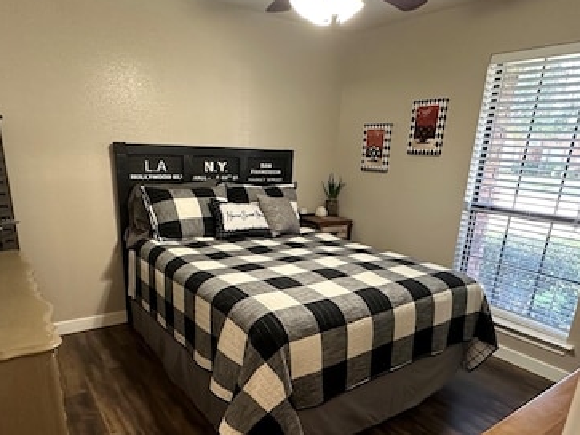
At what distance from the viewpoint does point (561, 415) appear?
928 mm

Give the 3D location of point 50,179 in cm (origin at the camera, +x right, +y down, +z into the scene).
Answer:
(-159, -22, 288)

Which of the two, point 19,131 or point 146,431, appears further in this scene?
point 19,131

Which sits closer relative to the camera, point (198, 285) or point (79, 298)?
point (198, 285)

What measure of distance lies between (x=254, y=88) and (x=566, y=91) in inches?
87.7

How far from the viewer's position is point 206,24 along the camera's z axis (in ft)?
11.1

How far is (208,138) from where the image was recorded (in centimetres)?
352

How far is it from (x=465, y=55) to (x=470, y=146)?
0.63m

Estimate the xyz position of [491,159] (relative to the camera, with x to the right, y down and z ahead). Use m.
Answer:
(1.42, -0.38, 3.10)

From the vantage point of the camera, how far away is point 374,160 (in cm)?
390

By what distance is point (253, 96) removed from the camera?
12.2ft

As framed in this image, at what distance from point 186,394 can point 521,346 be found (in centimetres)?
228

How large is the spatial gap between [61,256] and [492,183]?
3.10 meters

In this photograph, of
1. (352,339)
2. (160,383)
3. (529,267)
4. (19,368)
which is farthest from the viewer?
(529,267)

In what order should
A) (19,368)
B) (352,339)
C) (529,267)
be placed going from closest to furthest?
(19,368) < (352,339) < (529,267)

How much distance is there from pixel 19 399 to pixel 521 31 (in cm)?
333

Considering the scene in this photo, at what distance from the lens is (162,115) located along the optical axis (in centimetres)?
328

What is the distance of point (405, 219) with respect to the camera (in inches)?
143

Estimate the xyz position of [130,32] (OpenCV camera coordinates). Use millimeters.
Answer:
(-1078, -1203, 3088)

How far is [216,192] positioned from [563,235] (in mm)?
2359

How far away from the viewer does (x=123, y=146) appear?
10.2 ft

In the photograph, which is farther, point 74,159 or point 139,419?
point 74,159

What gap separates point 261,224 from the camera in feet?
10.2
